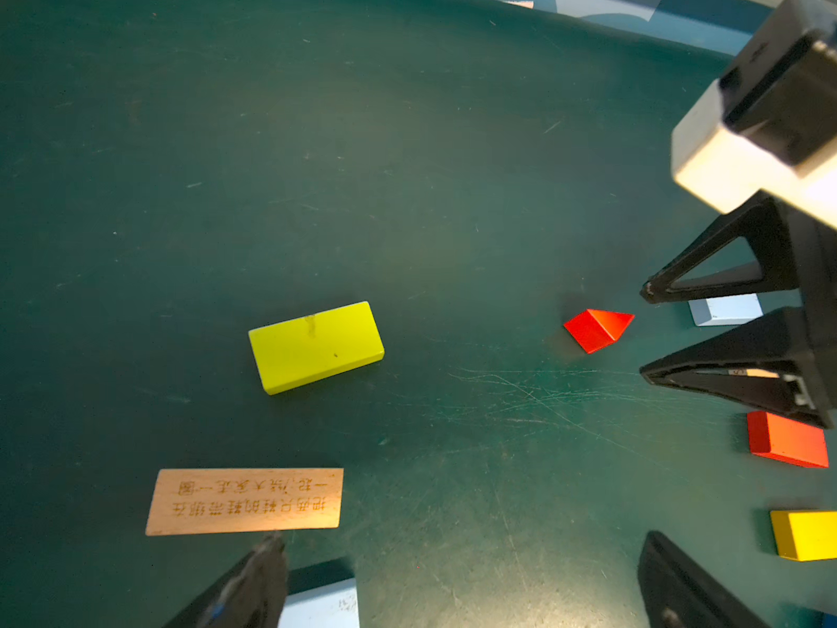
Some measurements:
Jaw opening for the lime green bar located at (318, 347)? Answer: 32 mm
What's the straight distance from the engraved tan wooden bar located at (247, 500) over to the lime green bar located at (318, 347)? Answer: 70 mm
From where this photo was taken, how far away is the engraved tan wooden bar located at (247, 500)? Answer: 159 mm
